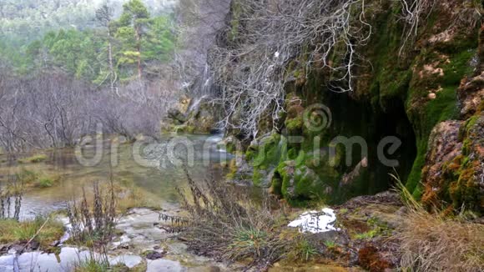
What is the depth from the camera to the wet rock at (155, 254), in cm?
468.8
